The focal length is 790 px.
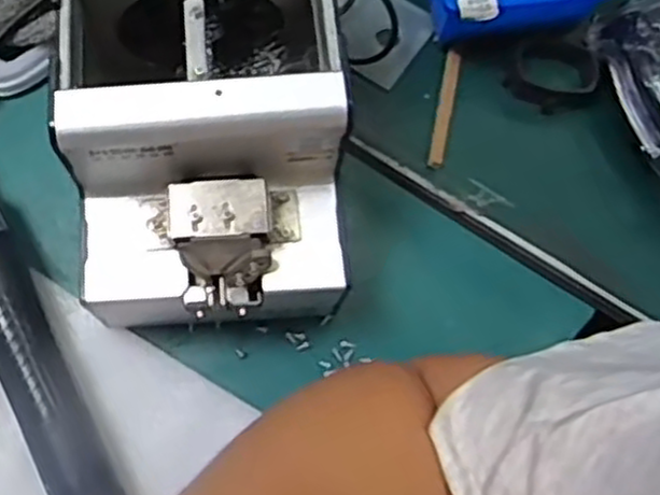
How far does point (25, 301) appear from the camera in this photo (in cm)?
39.8

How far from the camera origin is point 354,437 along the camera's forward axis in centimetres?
29.4

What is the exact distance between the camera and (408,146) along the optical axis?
47.5 cm

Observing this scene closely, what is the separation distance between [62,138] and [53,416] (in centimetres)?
15.1

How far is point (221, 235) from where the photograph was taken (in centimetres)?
34.7

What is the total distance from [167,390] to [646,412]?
233 millimetres

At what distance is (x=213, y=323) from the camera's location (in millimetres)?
438

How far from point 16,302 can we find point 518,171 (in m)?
0.288

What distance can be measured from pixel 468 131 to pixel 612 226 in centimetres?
9.3

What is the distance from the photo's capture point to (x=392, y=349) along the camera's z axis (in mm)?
450

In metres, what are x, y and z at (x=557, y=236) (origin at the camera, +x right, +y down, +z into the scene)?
(0.122, -0.008, 0.468)

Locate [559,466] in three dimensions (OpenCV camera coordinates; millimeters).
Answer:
(71, 69, 279)

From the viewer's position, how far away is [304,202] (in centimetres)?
37.7

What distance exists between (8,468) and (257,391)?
136mm

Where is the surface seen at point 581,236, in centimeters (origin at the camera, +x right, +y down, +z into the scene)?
(13.6, -0.8, 47.0)

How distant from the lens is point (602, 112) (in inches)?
19.19

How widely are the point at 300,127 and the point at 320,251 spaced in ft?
0.223

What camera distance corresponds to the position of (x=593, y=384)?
0.301 m
